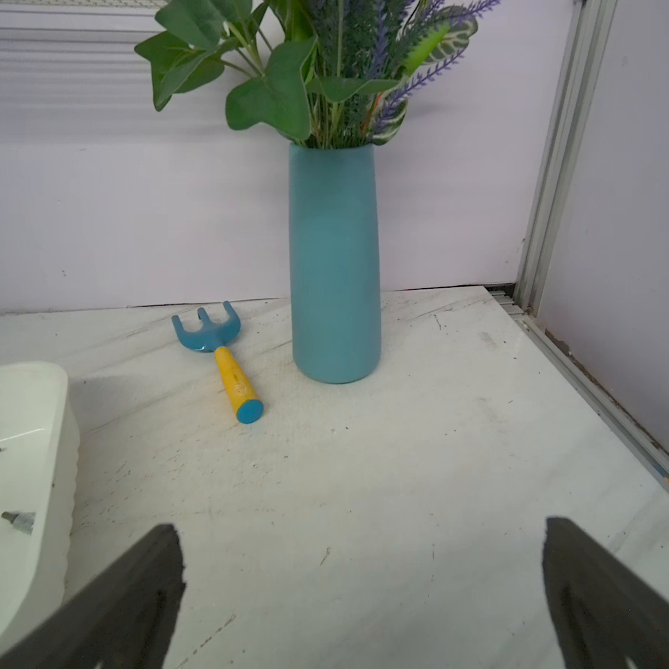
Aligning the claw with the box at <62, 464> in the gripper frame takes 20.1cm left and 10.2cm down.
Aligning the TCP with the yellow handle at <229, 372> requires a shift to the left.
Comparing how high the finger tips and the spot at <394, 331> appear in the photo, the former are lower.
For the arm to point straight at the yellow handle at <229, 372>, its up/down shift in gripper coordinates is 11.9cm down.
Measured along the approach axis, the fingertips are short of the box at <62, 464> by 12.3cm.
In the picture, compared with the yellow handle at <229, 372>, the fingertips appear lower.
